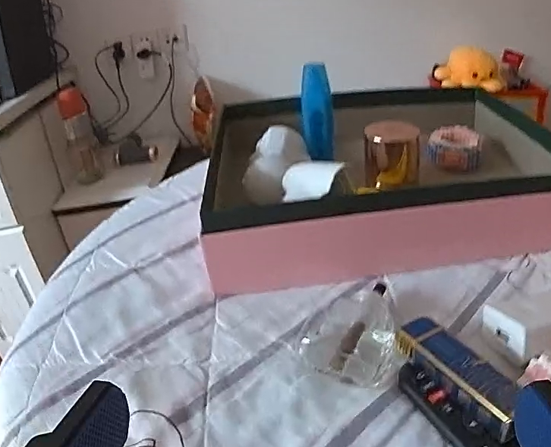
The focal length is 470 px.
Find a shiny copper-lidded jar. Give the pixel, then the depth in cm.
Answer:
[391, 154], 35.4 cm

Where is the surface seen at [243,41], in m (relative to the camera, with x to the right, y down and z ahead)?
(-0.101, -0.533, 1.297)

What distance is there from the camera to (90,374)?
0.778 ft

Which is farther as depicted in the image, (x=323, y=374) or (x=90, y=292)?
(x=90, y=292)

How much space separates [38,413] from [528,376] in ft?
0.816

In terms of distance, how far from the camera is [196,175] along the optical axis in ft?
1.500

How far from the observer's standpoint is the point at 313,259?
283 millimetres

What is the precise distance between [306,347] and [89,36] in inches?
52.43

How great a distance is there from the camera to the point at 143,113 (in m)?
1.372

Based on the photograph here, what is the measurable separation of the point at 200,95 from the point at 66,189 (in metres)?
0.455

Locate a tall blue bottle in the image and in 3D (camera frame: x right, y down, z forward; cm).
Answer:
[318,112], at (3.5, -9.3, 38.4)

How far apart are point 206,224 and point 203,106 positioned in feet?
3.551

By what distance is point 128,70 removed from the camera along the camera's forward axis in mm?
1306

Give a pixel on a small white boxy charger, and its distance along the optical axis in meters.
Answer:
(538,324), 0.201 meters

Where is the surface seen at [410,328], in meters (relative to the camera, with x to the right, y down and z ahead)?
(0.066, 0.051, 0.217)

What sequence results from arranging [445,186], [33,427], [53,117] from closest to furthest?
1. [33,427]
2. [445,186]
3. [53,117]

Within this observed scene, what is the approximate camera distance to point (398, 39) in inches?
51.33

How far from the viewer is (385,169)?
362 mm

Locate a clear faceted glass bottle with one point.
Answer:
(356,347)

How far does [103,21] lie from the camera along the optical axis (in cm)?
123.9

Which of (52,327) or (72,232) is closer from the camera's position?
(52,327)
